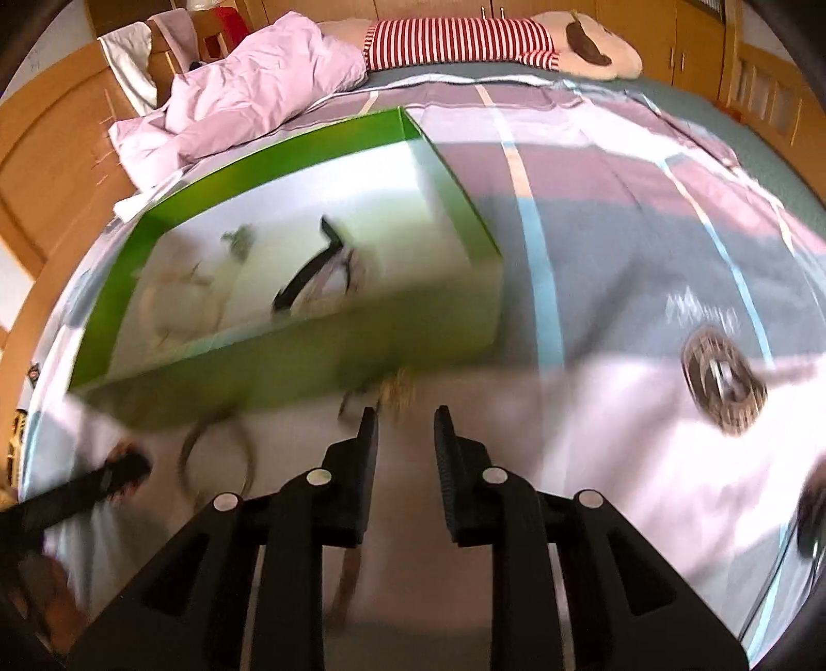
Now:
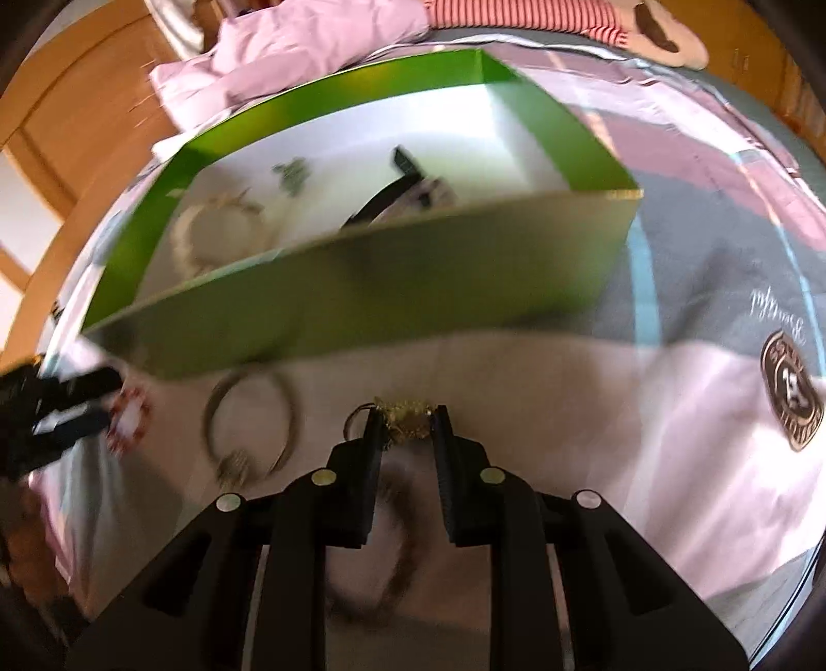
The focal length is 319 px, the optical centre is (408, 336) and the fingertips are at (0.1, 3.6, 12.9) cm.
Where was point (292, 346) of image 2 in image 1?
[246, 401]
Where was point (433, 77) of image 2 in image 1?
[362, 139]
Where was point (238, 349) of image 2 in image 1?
[202, 407]
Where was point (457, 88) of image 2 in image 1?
[383, 147]
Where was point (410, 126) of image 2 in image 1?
[343, 185]
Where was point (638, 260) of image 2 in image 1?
[542, 289]
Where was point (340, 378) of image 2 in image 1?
[288, 426]
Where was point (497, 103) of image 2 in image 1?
[417, 160]
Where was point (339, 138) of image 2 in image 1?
[280, 203]
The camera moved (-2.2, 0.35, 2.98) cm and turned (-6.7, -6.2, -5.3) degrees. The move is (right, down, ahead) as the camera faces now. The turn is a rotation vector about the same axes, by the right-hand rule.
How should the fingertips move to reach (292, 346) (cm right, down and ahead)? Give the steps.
Same point in image 1: (246, 401)
Lens distortion: too large to triangulate
Depth ≈ 13.6 cm
Right of the camera ≈ -5.2 cm
Down from the camera ≈ 0.4 cm
Offset = (right, down, depth) − fingertips = (-5.2, 0.4, 13.6) − (0.1, 3.6, 12.9) = (-5.3, -3.2, 0.7) cm
Between the fingers? no
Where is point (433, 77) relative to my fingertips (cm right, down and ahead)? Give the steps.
Same point in image 1: (362, 139)
Lens distortion: too large to triangulate
Depth ≈ 18.5 cm
Right of the camera ≈ 2.0 cm
Down from the camera ≈ -20.1 cm
Offset = (right, down, depth) − fingertips = (2.0, -20.1, 18.5) − (0.1, 3.6, 12.9) = (1.9, -23.7, 5.6) cm
Between the fingers? no
